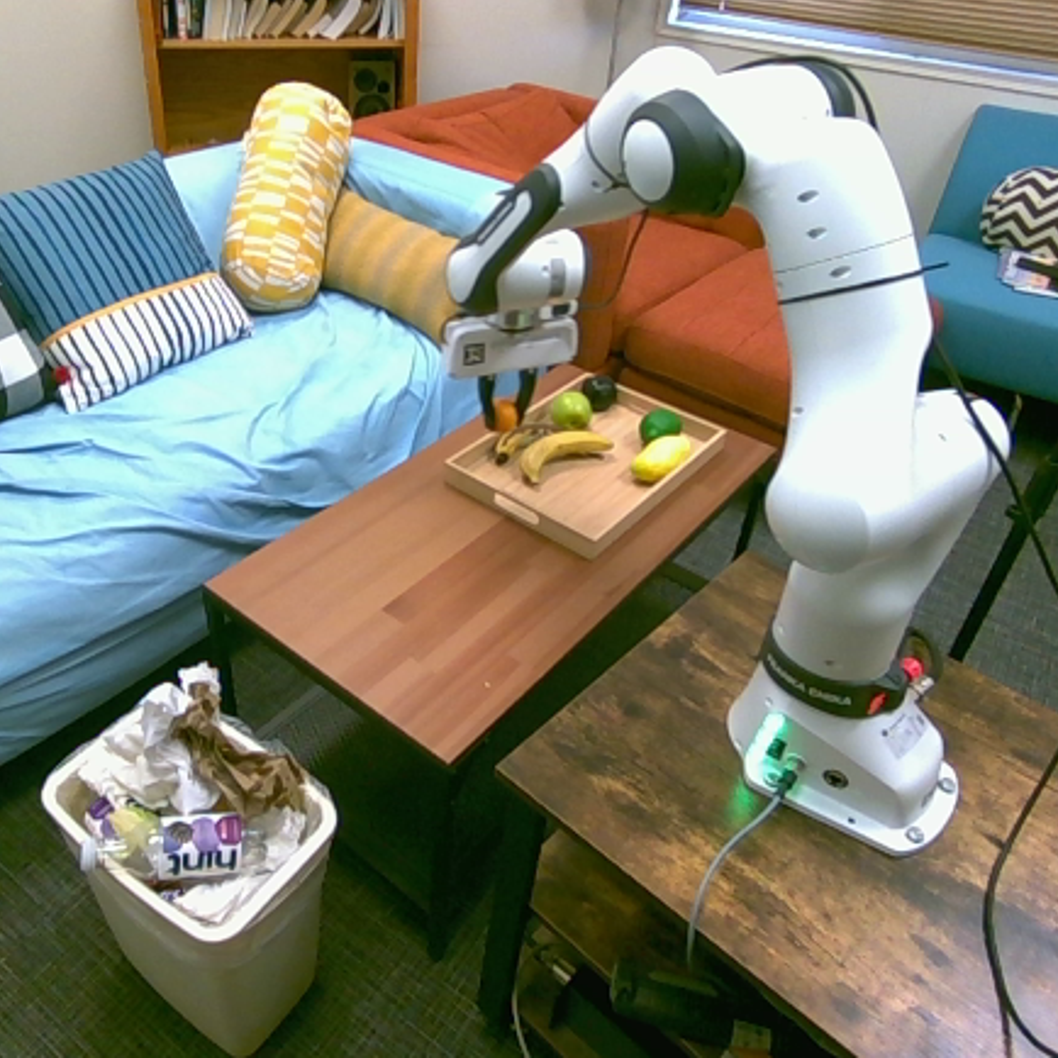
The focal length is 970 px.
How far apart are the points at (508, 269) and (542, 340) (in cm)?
25.8
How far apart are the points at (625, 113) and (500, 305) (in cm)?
31.0
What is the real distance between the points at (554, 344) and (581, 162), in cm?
40.5
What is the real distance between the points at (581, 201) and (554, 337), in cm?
37.5
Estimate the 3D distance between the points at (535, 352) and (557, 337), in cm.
3.8
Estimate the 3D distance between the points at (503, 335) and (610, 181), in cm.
38.1
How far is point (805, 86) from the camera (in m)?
0.813
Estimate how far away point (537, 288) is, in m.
1.189
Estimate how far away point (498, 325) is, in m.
1.325
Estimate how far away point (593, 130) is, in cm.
98.8
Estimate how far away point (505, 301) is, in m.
1.184
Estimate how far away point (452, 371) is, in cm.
134.7
